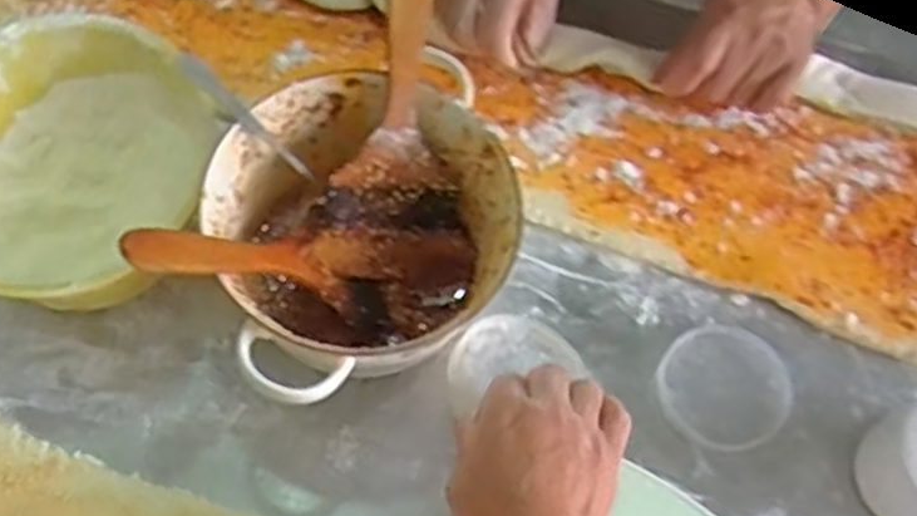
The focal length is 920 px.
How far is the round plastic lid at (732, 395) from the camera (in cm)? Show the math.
Edge pixels: (655, 387), (793, 387)
Actual size ~ 9.1 cm
Size in the image = 793 - 655 = 138 px
Distance from the camera = focal length * actual size / size in the image = 920 * 9.1 / 138 = 60.7 cm
